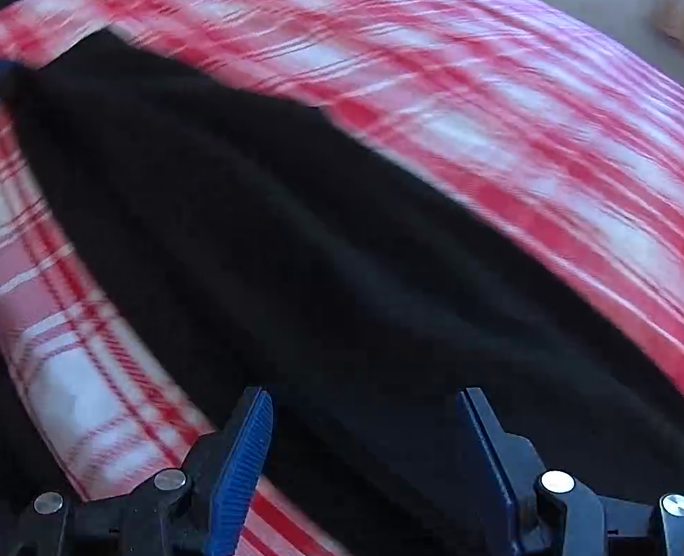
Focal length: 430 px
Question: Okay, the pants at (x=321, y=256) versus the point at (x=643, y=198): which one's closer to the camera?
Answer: The pants at (x=321, y=256).

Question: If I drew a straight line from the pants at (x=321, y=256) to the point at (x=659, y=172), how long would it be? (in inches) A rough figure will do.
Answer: Approximately 17 in.

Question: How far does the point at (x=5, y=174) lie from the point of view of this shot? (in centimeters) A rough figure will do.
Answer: Approximately 23 cm.

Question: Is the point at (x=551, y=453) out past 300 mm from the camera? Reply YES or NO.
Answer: NO.

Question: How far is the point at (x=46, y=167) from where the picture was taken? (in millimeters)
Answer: Approximately 234 mm.

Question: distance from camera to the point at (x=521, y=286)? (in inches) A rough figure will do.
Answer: Approximately 9 in.

